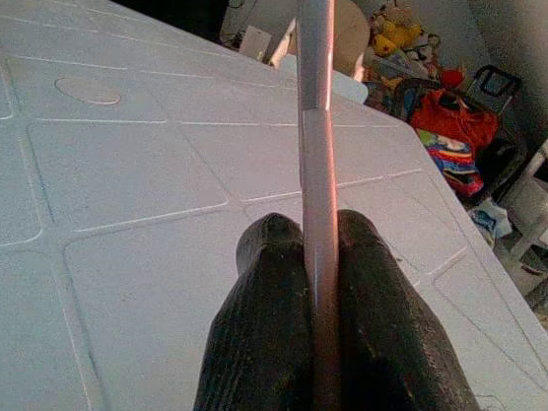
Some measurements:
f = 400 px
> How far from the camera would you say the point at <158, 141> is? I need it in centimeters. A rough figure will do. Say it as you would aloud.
Twenty-seven centimetres.
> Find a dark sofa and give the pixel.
No dark sofa in this image.
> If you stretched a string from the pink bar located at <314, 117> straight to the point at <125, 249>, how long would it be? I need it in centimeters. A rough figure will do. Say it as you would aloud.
Thirteen centimetres.
